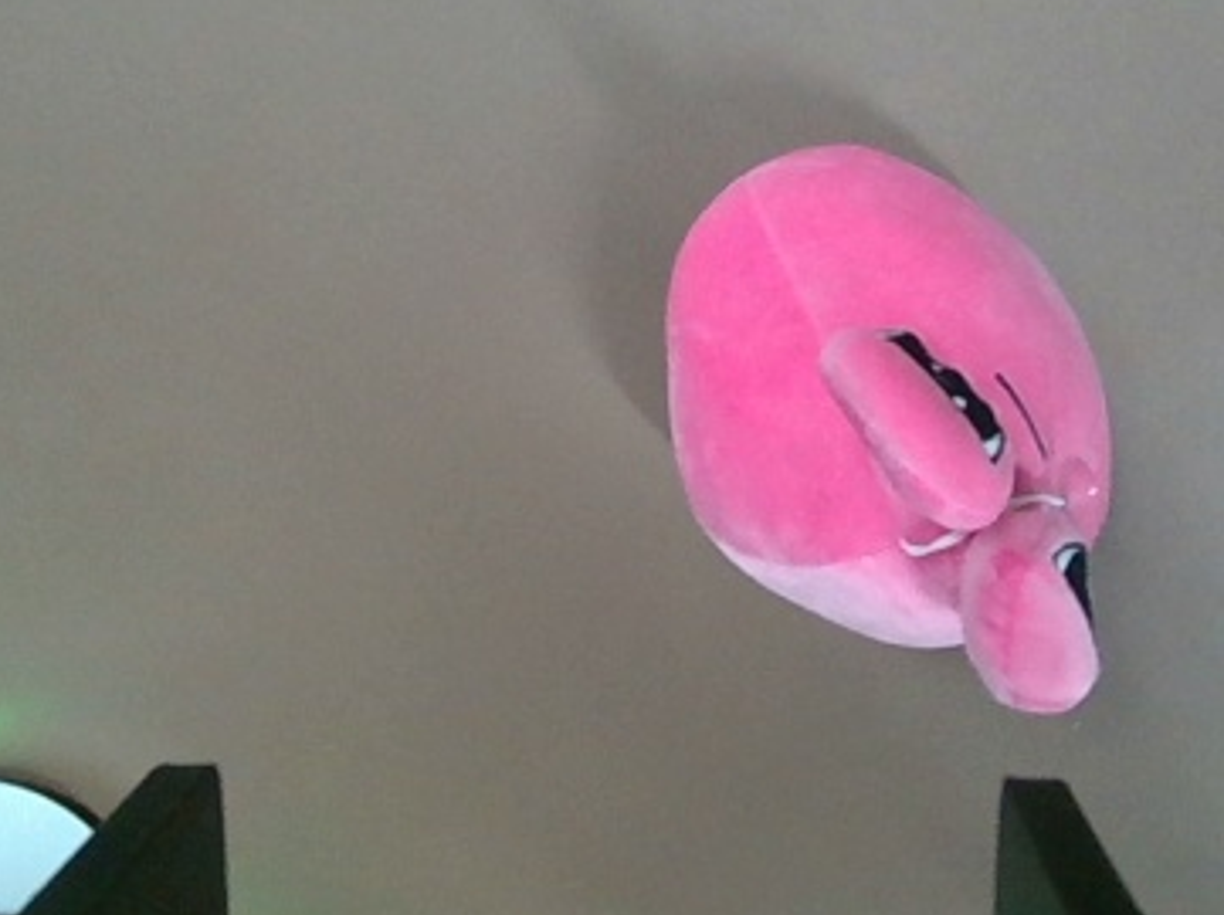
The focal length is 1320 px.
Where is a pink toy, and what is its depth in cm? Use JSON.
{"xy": [883, 377], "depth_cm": 34.6}
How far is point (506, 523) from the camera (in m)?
0.556
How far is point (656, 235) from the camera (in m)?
0.514
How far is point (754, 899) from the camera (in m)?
0.588
